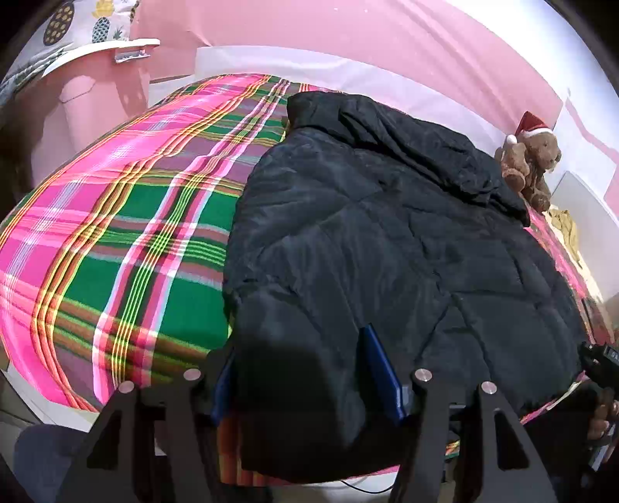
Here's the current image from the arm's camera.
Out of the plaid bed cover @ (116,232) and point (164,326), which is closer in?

It's point (164,326).

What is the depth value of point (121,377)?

It's 78 mm away.

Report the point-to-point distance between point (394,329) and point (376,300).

Straight line: 19 mm.

